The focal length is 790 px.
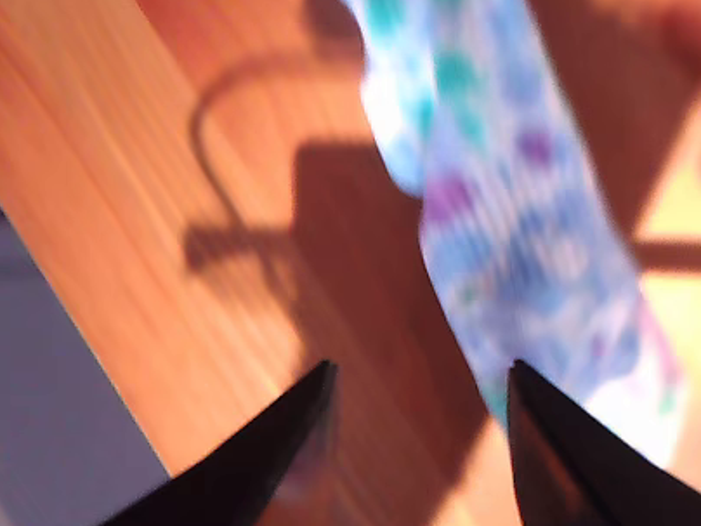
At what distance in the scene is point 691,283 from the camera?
0.825 ft

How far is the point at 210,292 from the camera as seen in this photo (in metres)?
0.291

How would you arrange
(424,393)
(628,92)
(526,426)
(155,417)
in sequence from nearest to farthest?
(526,426)
(628,92)
(424,393)
(155,417)

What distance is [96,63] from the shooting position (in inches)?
11.56

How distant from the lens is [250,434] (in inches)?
4.13

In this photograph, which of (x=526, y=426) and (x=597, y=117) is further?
(x=597, y=117)

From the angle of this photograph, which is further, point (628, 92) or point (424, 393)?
point (424, 393)

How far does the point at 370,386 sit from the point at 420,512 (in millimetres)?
47

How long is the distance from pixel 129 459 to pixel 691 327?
206mm

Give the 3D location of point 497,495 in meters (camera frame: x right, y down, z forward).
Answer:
(0.050, 0.079, 0.272)

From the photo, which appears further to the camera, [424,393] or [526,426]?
[424,393]

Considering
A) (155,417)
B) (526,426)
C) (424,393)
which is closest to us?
(526,426)

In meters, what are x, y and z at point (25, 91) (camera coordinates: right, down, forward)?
(-0.120, -0.064, 0.301)

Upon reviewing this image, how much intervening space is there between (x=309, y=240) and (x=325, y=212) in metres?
0.011

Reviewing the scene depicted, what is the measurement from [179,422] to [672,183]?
0.631ft

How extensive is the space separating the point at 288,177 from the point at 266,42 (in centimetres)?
4.9

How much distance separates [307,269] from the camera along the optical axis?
282 millimetres

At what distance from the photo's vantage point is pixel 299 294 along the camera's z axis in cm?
28.3

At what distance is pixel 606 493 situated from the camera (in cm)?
8.7

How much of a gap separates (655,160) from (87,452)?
0.754 ft

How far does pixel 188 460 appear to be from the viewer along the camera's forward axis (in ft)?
0.978

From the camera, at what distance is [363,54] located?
0.271 metres

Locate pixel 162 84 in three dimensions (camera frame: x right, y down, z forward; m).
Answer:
(-0.068, -0.065, 0.289)
